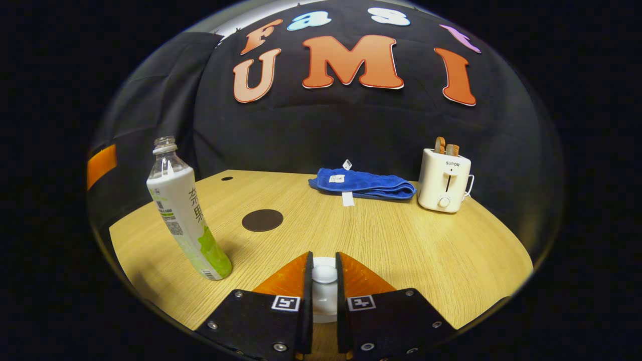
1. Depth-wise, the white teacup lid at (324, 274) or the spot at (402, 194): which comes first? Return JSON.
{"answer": "white teacup lid at (324, 274)"}
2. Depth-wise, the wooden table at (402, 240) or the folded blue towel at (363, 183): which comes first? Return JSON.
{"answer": "wooden table"}
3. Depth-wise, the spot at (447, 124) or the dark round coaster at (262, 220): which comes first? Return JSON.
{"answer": "dark round coaster at (262, 220)"}
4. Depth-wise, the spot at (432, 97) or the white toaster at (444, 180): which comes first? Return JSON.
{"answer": "white toaster at (444, 180)"}
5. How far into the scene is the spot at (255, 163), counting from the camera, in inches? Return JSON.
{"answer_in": 28.9}
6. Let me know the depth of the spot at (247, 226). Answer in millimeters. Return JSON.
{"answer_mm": 308}
